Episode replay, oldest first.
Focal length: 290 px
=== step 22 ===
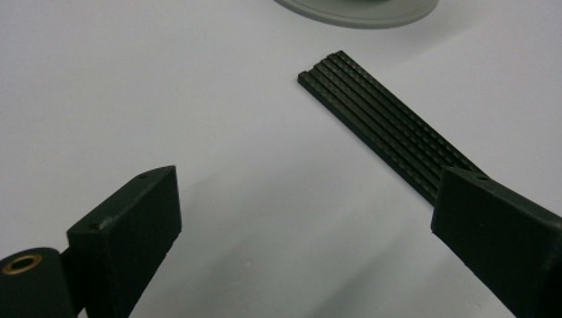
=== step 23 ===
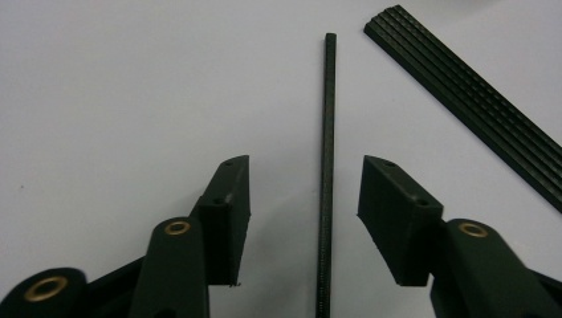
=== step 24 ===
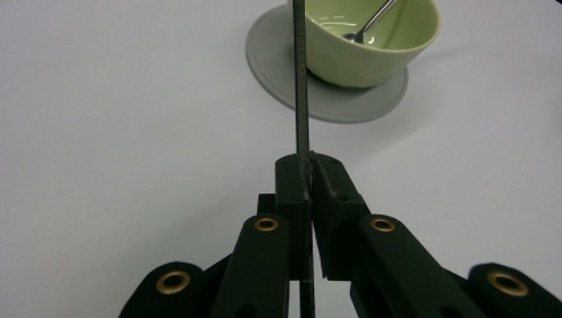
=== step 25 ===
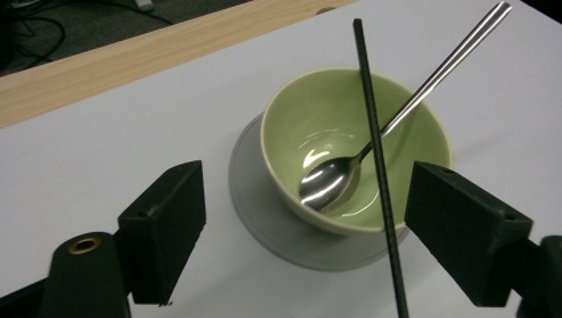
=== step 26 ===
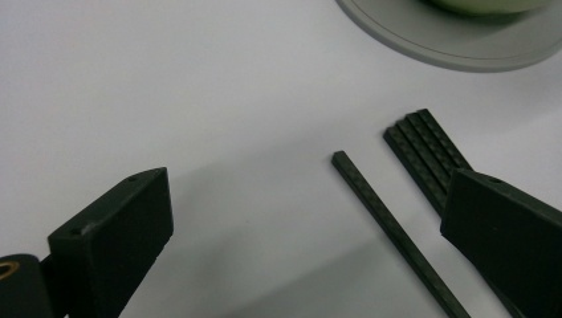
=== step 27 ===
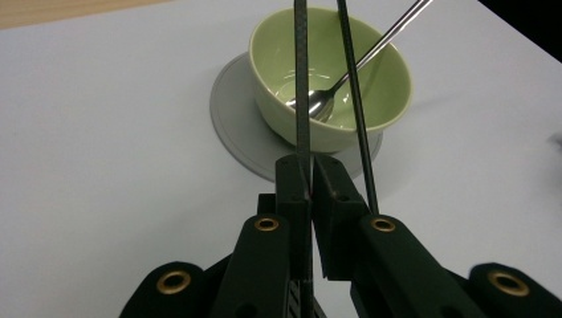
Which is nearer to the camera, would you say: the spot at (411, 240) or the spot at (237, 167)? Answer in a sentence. The spot at (411, 240) is nearer the lens.
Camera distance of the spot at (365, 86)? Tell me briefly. Roughly 251mm.
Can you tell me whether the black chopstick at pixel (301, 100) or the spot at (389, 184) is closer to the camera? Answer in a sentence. Pretty sure it's the black chopstick at pixel (301, 100).
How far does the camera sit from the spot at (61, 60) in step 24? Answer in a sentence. It's roughly 229mm from the lens.
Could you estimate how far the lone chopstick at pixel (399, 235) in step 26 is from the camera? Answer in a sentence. It's 118mm away.
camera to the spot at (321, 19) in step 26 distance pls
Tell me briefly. Depth: 167mm.
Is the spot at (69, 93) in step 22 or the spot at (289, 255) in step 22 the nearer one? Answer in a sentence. Pretty sure it's the spot at (289, 255) in step 22.
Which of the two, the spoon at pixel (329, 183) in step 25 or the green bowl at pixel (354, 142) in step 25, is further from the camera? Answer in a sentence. My answer is the green bowl.
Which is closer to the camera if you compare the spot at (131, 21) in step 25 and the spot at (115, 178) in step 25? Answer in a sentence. That's the spot at (115, 178) in step 25.
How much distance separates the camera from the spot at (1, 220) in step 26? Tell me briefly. 118mm from the camera.
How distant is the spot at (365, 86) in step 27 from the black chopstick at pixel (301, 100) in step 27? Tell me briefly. Close to 161mm.
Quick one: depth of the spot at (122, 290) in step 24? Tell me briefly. Estimated at 160mm.
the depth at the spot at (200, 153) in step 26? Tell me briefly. Close to 132mm.
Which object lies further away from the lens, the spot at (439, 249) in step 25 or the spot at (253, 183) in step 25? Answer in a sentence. The spot at (253, 183) in step 25 is further away.
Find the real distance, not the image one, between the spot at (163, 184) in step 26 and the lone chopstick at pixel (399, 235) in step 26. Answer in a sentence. It's about 93mm.
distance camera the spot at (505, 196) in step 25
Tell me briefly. Roughly 247mm from the viewpoint.
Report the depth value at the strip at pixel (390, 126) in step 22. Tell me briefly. Maybe 154mm.
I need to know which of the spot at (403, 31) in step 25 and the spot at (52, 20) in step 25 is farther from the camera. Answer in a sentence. My answer is the spot at (52, 20) in step 25.
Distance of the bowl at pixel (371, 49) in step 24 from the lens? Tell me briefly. Looks like 189mm.
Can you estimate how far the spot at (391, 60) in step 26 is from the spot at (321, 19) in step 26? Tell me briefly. ~47mm
